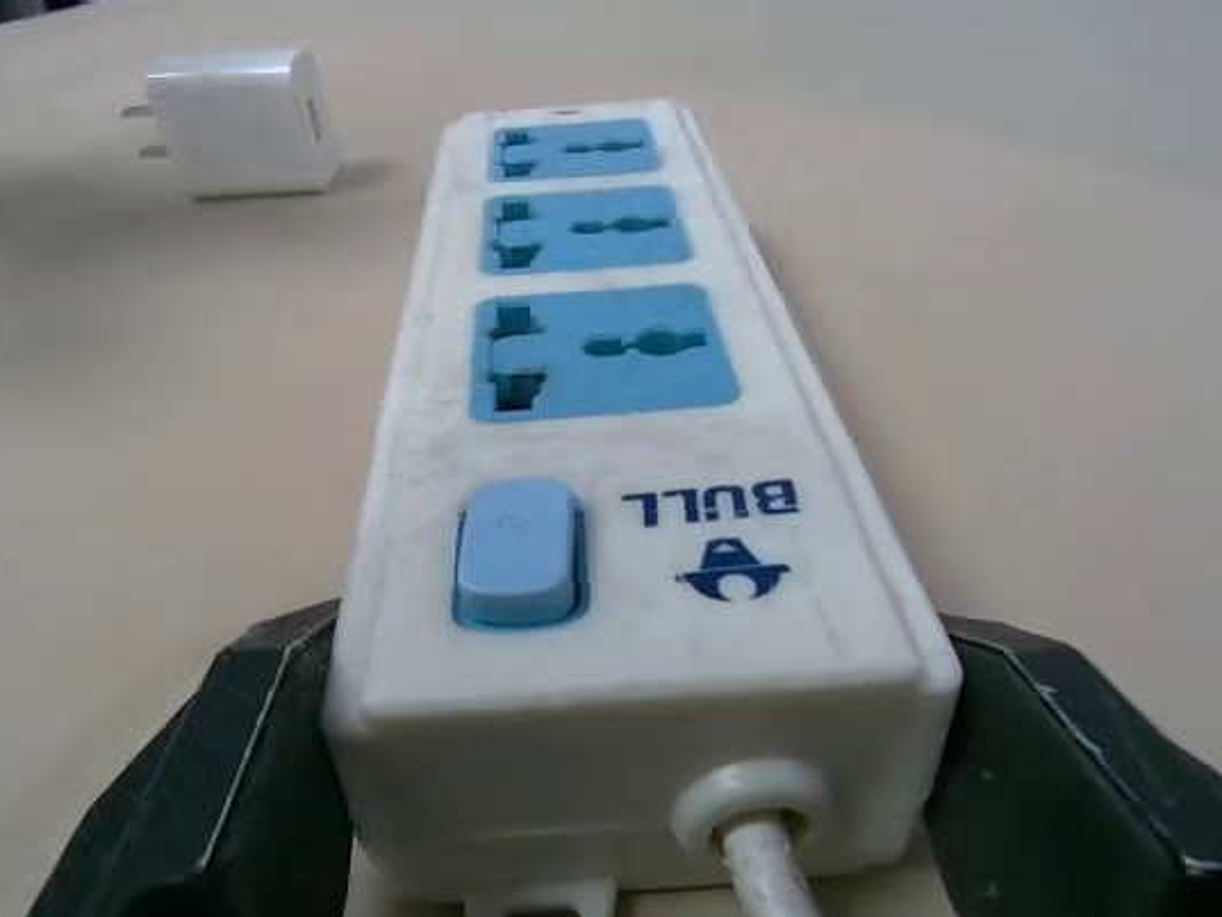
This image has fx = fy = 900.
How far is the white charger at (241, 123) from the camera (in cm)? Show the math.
Actual span ≈ 4.7 cm
Opposite edges: (158, 128), (329, 119)
Span in the image = sqrt((329 - 158)^2 + (128 - 119)^2) = 171 px
Distance from the camera = focal length * actual span / span in the image = 900 * 4.7 / 171 = 24.7 cm
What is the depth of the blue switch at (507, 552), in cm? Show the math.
Actual span ≈ 1.1 cm
Opposite edges: (458, 552), (576, 552)
Span in the image = 576 - 458 = 118 px
Distance from the camera = focal length * actual span / span in the image = 900 * 1.1 / 118 = 8.4 cm
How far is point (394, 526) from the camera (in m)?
0.094
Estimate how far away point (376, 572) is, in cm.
8.8
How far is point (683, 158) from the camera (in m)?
0.167
